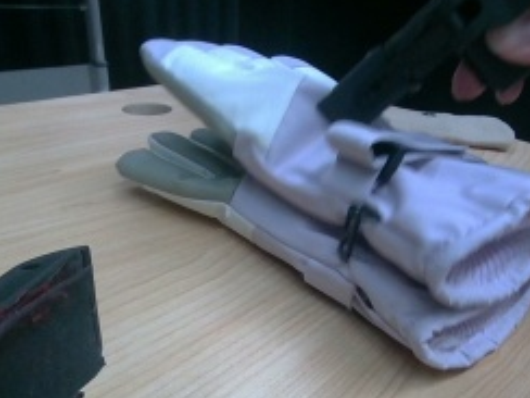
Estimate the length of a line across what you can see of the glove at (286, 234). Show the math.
True size ≈ 23.4 cm
Endpoints: (121, 160), (510, 334)
Apparent size = √((510 − 121)² + (334 − 160)²) = 426 px
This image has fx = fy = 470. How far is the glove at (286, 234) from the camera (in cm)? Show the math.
Depth = focal length × true size / apparent size = 470 × 23.4 / 426 = 25.8 cm
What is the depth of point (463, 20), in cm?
17.8
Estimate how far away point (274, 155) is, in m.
0.22
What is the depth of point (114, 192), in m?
0.31
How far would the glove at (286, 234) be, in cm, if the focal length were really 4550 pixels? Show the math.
Depth = focal length × true size / apparent size = 4550 × 23.4 / 426 = 249.9 cm
